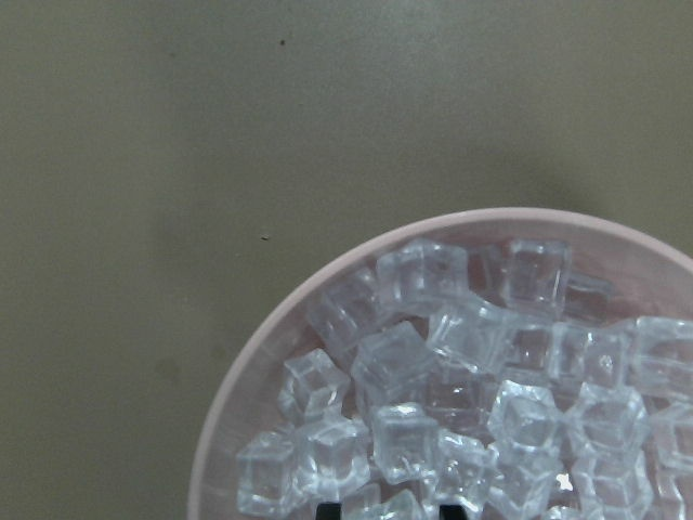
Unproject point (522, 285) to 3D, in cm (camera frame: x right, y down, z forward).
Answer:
(6.5, 1.0, 18.5)

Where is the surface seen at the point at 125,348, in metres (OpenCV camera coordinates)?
(-0.113, 0.046, 0.255)

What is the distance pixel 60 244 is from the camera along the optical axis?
0.833 feet

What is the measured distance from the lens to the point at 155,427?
256 millimetres

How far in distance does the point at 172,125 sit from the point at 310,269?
3.92 inches

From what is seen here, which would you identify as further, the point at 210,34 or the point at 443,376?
the point at 210,34

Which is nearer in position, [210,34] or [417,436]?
[417,436]

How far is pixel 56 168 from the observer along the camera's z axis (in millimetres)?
252

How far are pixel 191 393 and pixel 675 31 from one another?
0.300 metres

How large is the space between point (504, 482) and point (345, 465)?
0.197ft

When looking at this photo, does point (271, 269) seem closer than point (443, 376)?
No

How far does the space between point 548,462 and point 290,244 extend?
0.148 metres

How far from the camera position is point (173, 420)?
256 millimetres

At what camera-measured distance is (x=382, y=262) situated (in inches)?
6.49

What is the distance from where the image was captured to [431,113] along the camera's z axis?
0.248m

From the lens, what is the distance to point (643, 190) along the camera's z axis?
247 millimetres

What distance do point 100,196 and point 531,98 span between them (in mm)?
220

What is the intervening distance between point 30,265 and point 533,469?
252mm

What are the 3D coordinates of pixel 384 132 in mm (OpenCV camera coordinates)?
(18, -62, 248)

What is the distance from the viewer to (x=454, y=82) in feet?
0.810

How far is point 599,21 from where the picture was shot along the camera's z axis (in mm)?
244
